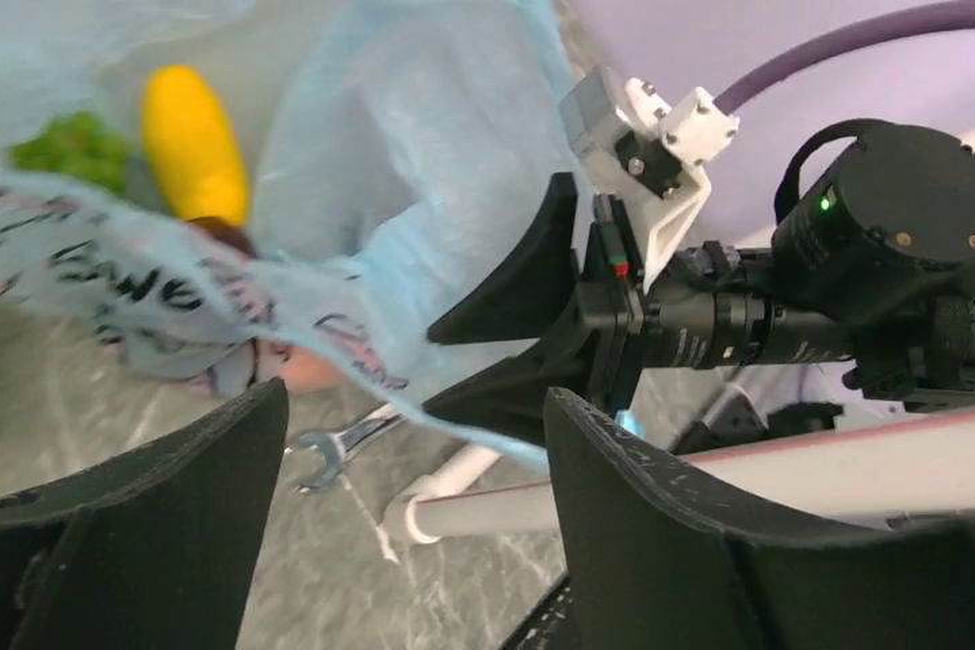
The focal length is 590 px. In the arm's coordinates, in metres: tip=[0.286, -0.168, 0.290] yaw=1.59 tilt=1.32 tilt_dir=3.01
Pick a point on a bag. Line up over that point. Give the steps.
Bag: pixel (408, 178)
Spot straight below the gripper: (213, 500)
Offset right in the picture: about 0.053 m
Offset up in the picture: about 0.167 m
Picture right, in the arm's axes = (cos(yaw), sin(yaw)) = (cos(1.59), sin(1.59)) = (-0.019, 1.000)
Picture up, in the arm's axes = (-sin(yaw), cos(yaw)) = (-1.000, -0.019)
Move = offset right * picture right + offset up * picture up = 0.053 * (-0.019, 1.000) + 0.167 * (-1.000, -0.019) = (-0.168, 0.050) m
Target = tip + move = (0.286, -0.168) + (-0.168, 0.050) = (0.118, -0.118) m
Distance to move = sqrt((-0.168)^2 + 0.050^2) = 0.175 m
Lined up already (within 0.02 m)? 0.175 >= 0.02, so no
